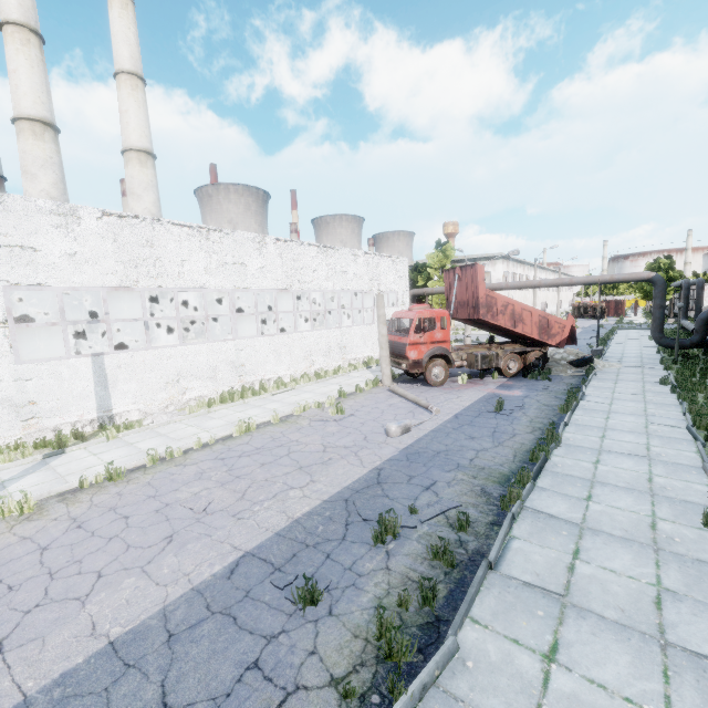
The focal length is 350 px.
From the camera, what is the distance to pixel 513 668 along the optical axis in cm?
393

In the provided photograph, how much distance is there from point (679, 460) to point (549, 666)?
7462mm

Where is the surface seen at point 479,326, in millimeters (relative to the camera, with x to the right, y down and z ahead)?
(7221, -1559, 20359)

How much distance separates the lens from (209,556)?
5957 millimetres

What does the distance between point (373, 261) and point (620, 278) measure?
15.8 meters

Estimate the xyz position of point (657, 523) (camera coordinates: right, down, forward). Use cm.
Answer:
(540, 302, 629)

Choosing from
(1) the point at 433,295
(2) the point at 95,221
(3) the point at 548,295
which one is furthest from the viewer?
(3) the point at 548,295

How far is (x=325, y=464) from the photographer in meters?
9.31

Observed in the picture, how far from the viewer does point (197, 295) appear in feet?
113

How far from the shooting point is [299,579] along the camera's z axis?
17.5 feet

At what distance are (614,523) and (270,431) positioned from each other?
30.7ft

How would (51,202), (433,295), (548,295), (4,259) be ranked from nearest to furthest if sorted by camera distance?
(4,259)
(51,202)
(433,295)
(548,295)

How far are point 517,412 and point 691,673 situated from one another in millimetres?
9477

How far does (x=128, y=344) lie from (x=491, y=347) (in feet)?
64.7

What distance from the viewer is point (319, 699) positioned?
3709mm

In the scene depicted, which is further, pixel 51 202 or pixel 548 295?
pixel 548 295

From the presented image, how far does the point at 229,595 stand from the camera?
512 centimetres

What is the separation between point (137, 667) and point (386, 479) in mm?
5386

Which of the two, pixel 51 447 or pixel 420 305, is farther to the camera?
pixel 420 305

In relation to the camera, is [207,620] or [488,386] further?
[488,386]

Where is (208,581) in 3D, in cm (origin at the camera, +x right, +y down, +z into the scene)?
(-223, 348, 542)

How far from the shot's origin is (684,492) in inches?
285

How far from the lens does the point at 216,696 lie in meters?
3.79
